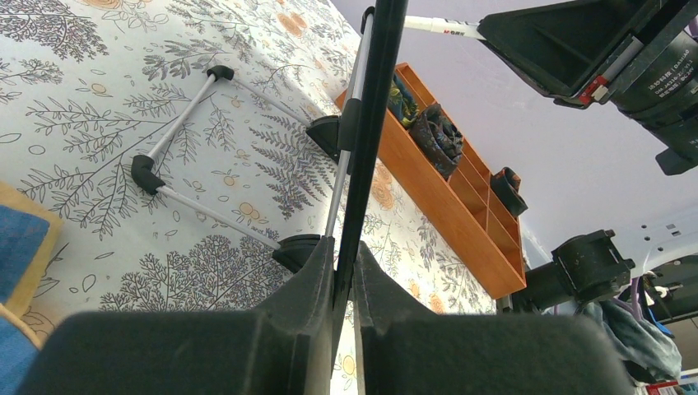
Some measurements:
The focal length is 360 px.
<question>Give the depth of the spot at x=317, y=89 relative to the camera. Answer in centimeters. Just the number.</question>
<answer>45.3</answer>
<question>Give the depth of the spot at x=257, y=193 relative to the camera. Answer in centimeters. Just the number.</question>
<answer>27.9</answer>
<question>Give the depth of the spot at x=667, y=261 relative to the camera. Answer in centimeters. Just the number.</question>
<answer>46.8</answer>
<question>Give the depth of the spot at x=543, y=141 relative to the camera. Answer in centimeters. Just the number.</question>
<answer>74.8</answer>
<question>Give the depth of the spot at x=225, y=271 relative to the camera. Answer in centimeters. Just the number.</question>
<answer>22.3</answer>
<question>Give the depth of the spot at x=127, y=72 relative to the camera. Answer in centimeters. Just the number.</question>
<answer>24.9</answer>
